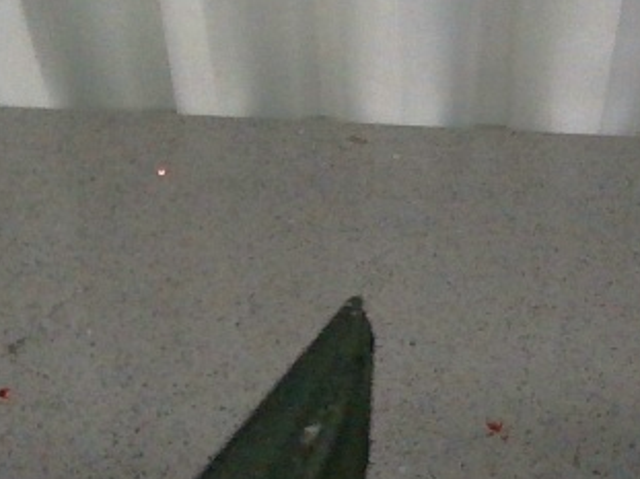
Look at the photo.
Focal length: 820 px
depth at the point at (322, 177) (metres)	0.573
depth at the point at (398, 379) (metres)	0.425
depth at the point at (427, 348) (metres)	0.441
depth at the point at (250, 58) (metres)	0.620
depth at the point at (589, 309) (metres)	0.459
